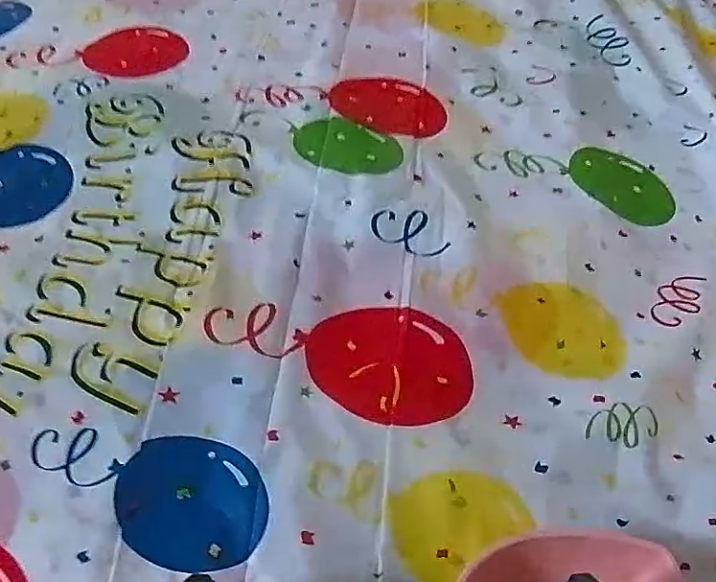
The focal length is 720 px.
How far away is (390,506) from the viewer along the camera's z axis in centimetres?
19.2

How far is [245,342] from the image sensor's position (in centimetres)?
21.8

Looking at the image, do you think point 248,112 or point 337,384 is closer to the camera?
point 337,384

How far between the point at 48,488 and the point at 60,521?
0.035 feet

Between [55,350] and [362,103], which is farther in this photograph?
[362,103]

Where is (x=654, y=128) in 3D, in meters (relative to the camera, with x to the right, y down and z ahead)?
(0.143, -0.084, 0.328)

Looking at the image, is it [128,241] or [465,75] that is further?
[465,75]

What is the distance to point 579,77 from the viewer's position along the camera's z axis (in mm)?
342

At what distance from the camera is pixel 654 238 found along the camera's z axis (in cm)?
27.9

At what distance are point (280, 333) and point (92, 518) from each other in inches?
3.16

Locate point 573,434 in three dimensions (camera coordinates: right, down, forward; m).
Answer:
(0.068, 0.044, 0.215)

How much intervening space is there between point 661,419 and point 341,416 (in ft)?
0.358

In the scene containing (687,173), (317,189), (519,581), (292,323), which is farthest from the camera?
(687,173)

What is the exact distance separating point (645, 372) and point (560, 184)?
9.0cm

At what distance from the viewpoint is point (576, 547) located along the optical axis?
16.7 cm

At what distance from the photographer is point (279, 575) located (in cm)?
17.6

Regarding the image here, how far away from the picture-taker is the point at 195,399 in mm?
204

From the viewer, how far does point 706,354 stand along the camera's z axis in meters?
0.246

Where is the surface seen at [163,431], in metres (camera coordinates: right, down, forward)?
(-0.056, 0.039, 0.197)

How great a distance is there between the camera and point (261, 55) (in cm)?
31.2

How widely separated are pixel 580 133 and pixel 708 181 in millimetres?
67

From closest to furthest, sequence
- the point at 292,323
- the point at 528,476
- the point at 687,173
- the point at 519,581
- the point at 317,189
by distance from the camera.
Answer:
the point at 519,581 → the point at 528,476 → the point at 292,323 → the point at 317,189 → the point at 687,173

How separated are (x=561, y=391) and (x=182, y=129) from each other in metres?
0.172
